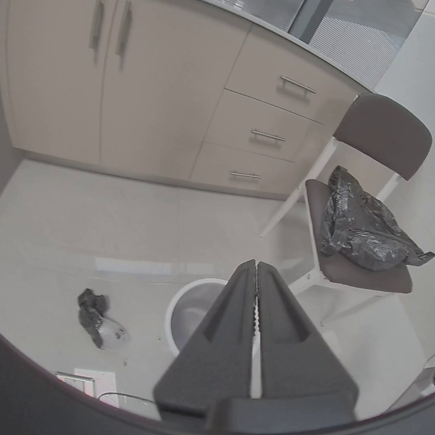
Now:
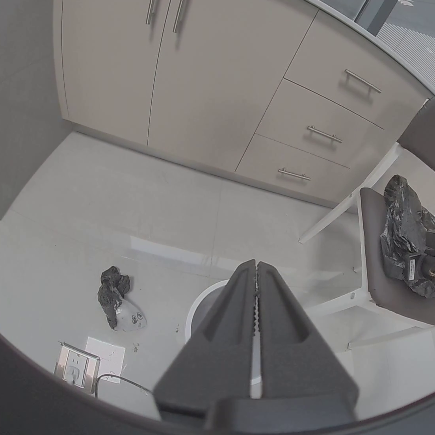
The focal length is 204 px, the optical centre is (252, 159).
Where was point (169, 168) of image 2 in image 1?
[125, 184]
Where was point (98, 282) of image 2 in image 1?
[76, 306]
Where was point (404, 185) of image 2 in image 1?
[344, 174]
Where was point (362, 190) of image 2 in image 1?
[307, 182]
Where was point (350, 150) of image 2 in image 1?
[295, 147]
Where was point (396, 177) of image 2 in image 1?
[338, 168]
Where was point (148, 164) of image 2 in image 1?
[104, 183]
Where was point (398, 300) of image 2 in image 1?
[350, 274]
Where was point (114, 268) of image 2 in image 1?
[88, 291]
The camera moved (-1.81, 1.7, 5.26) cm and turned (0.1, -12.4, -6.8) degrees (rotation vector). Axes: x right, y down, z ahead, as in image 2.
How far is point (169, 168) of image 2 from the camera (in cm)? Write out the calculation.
Same point in image 1: (125, 184)
Lens distortion: too large to triangulate
Depth: about 87.7 cm
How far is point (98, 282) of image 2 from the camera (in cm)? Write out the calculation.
Same point in image 1: (76, 306)
Lens distortion: too large to triangulate
Depth: about 45.9 cm
